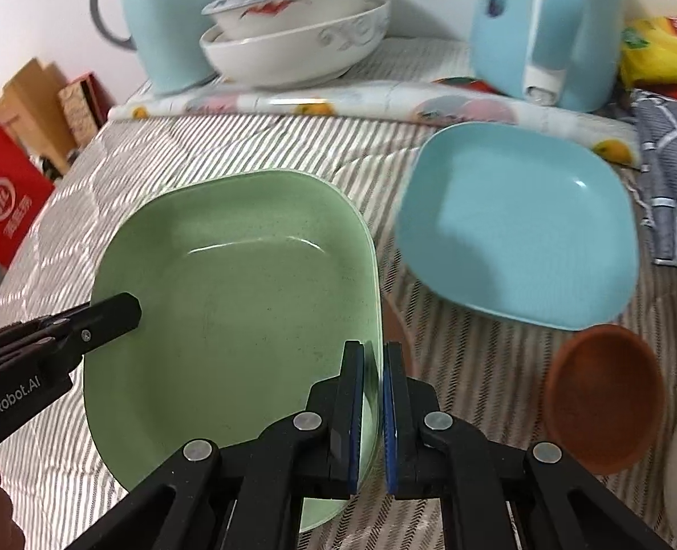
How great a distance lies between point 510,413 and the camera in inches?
5.88

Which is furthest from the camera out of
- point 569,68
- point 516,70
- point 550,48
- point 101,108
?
point 101,108

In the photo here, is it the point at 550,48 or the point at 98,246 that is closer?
the point at 550,48

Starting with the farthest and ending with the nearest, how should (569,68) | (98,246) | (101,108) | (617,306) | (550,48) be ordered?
1. (101,108)
2. (98,246)
3. (569,68)
4. (550,48)
5. (617,306)

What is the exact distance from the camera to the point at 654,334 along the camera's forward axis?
0.144m

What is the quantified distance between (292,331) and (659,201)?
0.796ft

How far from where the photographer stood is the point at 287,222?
6.63 inches

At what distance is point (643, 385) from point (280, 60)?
33.3 cm

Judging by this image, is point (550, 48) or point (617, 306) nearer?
point (617, 306)

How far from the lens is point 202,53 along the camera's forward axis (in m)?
0.342

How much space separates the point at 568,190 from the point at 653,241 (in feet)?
0.239

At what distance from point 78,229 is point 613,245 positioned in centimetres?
45.7

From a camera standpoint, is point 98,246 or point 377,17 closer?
point 377,17

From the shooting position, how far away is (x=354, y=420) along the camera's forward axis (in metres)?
0.078

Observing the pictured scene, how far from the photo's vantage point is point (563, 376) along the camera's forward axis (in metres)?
0.128

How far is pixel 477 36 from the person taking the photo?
24.2cm

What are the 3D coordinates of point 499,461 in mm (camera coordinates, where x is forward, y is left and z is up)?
(62, -33, -41)

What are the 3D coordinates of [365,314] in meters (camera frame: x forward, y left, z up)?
(0.135, -0.011, -0.015)

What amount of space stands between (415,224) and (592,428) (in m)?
0.147

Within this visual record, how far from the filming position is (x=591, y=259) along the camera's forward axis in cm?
17.0

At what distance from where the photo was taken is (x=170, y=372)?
15.5 centimetres

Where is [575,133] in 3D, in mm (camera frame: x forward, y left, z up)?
(202, -174, 105)

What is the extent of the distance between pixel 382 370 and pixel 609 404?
0.126m
